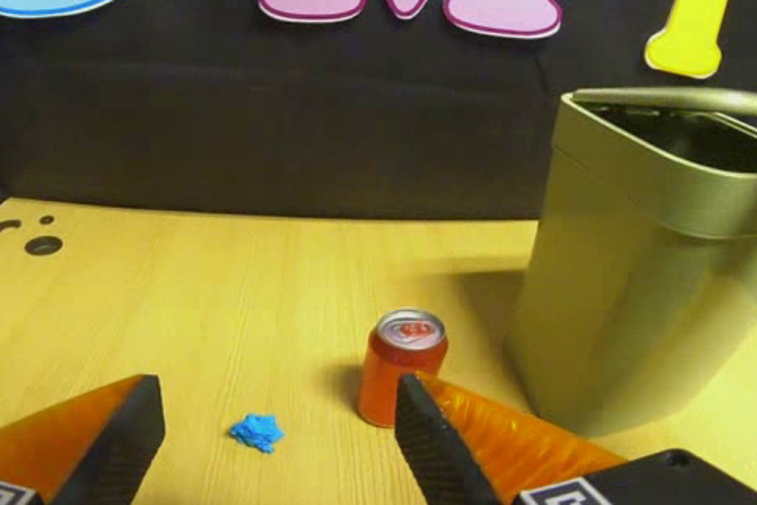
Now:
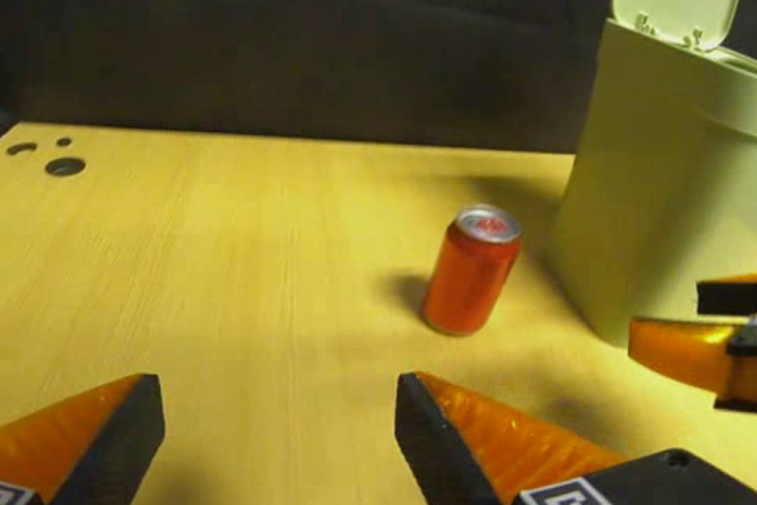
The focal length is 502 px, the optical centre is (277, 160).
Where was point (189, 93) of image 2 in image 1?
[157, 175]
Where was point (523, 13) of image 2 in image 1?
[489, 82]
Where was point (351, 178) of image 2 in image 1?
[317, 258]
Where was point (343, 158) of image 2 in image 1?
[314, 235]
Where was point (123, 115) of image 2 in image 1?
[103, 194]
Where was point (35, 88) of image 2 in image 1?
[20, 167]
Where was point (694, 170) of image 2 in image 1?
[639, 275]
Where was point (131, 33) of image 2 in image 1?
[96, 119]
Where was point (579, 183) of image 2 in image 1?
[538, 270]
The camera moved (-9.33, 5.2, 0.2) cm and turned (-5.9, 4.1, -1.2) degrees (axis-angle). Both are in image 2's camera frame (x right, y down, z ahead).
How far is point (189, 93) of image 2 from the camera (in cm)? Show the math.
In image 1: (157, 175)
Lens distortion: too large to triangulate
Depth by eye ≈ 64.7 cm
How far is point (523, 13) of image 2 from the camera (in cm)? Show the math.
In image 1: (489, 82)
Lens distortion: too large to triangulate
Depth by eye ≈ 57.3 cm
